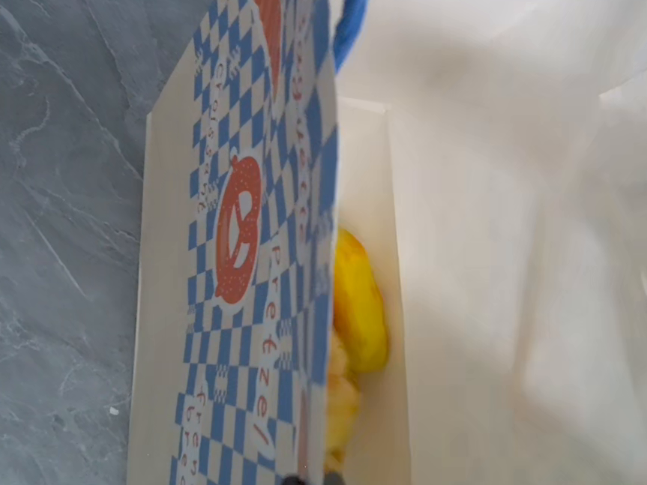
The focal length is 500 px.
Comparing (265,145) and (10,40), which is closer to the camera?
(265,145)

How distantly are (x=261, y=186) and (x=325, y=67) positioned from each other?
0.04m

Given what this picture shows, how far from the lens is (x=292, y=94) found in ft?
0.34

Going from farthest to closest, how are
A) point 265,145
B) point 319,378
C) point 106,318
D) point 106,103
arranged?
point 106,103
point 106,318
point 265,145
point 319,378

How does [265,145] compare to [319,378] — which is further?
[265,145]

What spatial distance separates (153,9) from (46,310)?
226 mm

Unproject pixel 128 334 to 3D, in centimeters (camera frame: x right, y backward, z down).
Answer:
(-12.5, -32.4, 5.4)

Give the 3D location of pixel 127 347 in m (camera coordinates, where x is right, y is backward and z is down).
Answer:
(-0.125, -0.322, 0.062)

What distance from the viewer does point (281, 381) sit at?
9.8cm

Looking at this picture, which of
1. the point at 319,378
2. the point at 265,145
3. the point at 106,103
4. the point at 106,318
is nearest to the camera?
the point at 319,378

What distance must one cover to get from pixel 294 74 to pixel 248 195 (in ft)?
0.11

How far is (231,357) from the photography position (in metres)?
0.13

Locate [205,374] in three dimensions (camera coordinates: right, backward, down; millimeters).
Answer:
(-36, -153, 37)

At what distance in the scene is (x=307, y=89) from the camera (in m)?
0.10

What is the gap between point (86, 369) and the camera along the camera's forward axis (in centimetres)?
31.1

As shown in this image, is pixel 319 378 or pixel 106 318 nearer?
pixel 319 378

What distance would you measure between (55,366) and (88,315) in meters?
0.03

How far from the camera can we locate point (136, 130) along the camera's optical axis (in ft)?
1.17

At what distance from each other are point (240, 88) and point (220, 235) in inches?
1.62

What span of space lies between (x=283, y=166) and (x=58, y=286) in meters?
0.27

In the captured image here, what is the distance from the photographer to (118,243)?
0.34 metres

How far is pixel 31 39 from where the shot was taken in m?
0.34

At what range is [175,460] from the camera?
17.8cm
